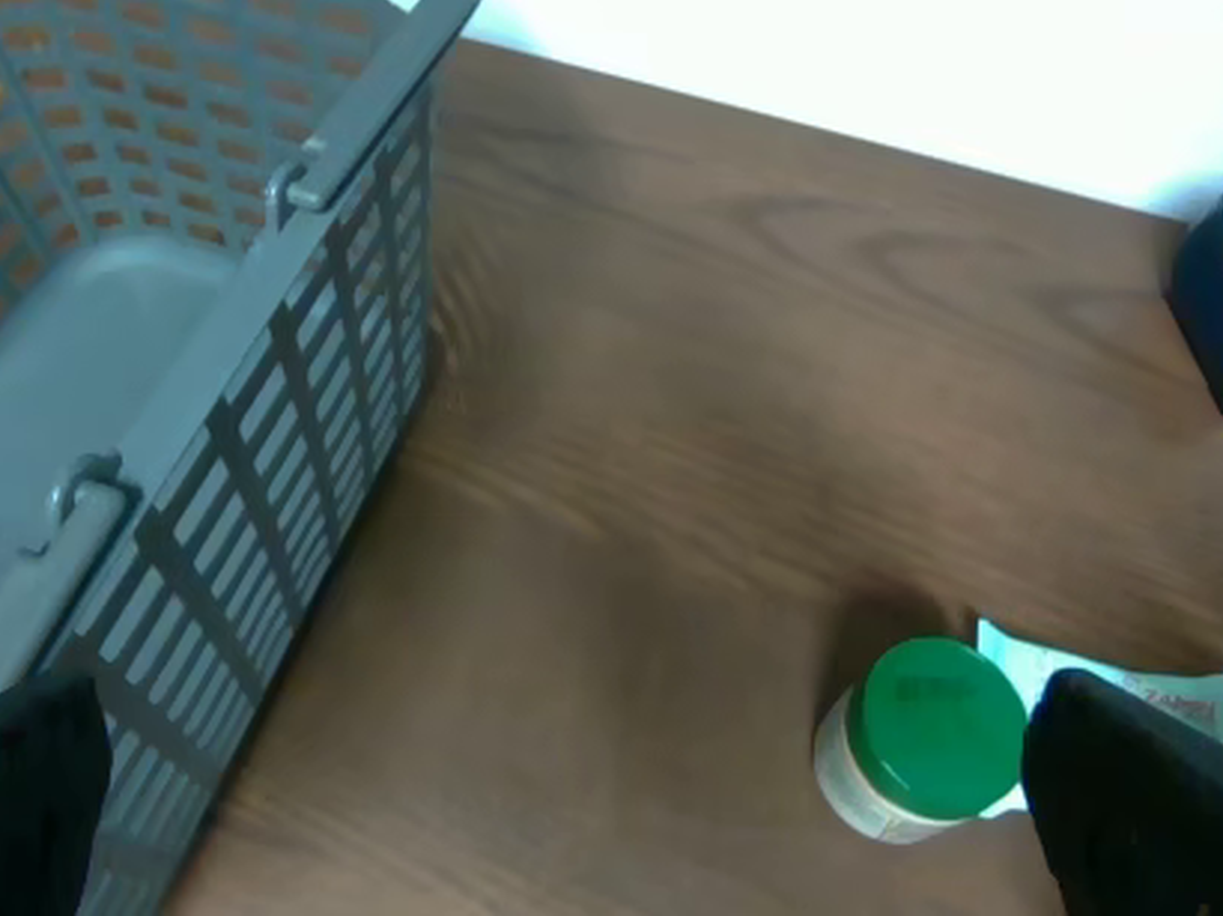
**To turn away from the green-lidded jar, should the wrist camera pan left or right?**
Left.

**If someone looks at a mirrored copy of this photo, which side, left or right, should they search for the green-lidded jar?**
Left.

